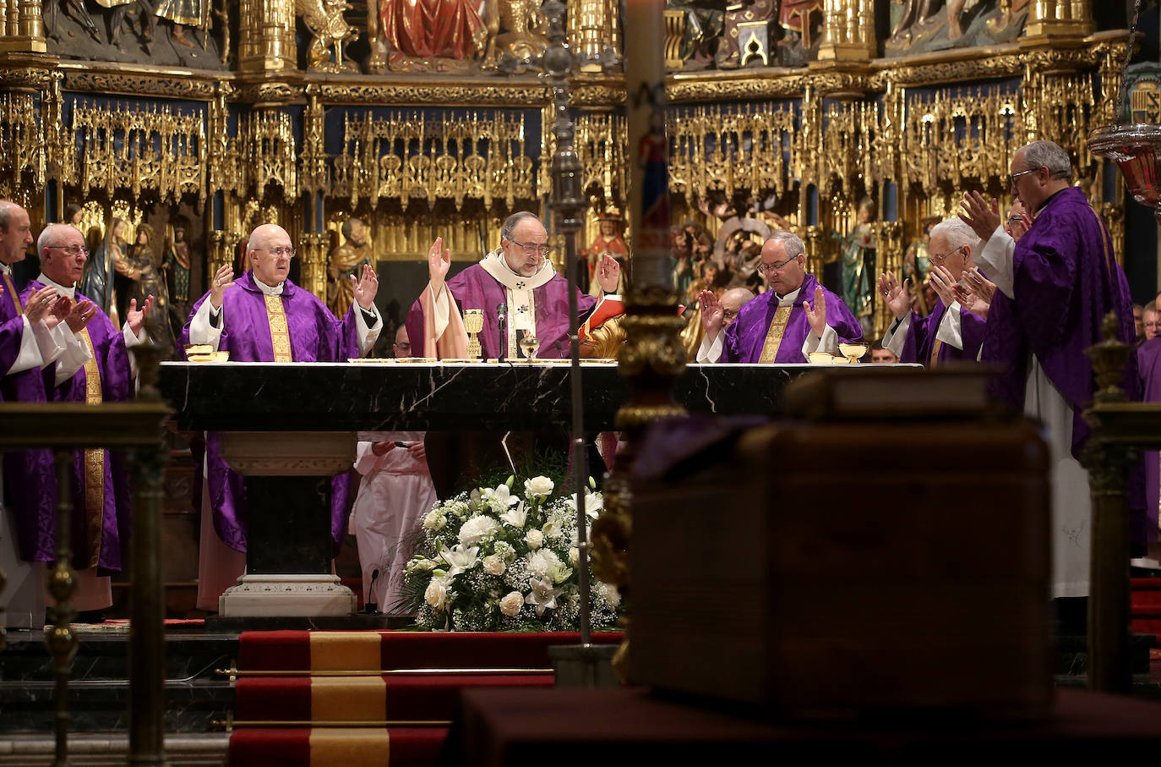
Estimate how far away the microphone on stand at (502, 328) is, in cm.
1403.9
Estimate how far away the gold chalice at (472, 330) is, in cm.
1410.9
